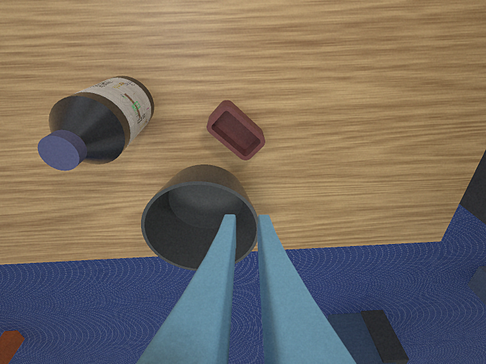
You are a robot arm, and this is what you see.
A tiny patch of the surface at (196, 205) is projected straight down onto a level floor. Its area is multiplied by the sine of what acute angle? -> Around 90°
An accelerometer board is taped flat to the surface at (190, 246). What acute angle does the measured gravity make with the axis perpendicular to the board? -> Around 78°
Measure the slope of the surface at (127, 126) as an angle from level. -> Around 90°
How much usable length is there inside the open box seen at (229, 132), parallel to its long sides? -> Around 6.2cm
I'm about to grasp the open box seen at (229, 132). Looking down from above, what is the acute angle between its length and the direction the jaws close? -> Around 43°
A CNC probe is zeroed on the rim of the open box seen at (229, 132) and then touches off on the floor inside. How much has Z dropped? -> Around 2.4cm
